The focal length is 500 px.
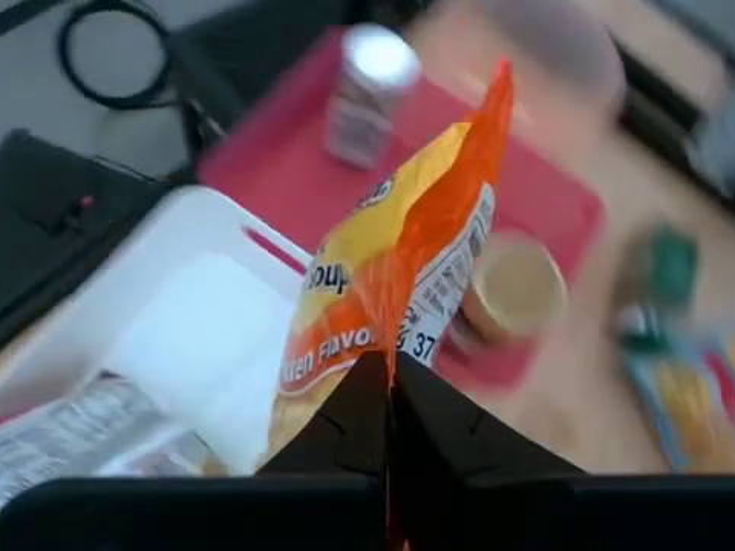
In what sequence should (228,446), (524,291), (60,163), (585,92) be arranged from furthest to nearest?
(60,163) → (585,92) → (228,446) → (524,291)

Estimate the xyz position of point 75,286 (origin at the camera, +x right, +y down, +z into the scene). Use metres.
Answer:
(-0.209, 0.008, 0.339)

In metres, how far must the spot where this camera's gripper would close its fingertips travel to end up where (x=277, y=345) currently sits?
0.262

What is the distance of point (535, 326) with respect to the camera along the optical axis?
28.8 centimetres

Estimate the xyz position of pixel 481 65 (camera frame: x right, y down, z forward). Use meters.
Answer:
(0.107, -0.199, 0.478)

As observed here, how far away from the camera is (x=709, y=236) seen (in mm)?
488

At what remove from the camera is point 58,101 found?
132.7 cm

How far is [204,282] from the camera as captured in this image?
0.364 meters

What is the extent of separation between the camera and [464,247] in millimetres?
126

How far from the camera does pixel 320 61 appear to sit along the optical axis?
1.271 feet

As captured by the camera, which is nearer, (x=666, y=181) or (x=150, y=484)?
(x=150, y=484)

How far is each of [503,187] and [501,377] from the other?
17.2 cm

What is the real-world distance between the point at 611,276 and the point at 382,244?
1.299 ft

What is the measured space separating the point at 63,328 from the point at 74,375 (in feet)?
0.173

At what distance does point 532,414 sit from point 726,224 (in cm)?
28.9

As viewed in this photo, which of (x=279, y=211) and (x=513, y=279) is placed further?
(x=279, y=211)

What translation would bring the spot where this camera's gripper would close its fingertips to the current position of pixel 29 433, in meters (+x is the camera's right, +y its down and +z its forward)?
(-0.164, 0.056, 0.114)

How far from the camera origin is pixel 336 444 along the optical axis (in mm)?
64

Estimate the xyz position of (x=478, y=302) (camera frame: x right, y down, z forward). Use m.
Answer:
(0.063, 0.016, 0.292)

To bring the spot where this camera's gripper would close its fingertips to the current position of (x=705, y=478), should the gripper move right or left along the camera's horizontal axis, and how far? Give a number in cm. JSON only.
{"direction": "right", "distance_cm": 2.2}

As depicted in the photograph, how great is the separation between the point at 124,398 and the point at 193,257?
0.120 metres

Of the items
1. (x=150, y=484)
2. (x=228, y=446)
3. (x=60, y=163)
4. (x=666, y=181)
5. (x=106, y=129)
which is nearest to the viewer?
(x=150, y=484)

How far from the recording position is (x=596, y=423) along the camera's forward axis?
0.398m

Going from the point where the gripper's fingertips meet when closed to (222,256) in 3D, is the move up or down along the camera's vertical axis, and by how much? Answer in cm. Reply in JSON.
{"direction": "up", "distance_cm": 3.5}

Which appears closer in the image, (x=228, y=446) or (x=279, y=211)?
(x=228, y=446)

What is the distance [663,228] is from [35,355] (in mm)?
467

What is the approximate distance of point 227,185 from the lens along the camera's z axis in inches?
14.72
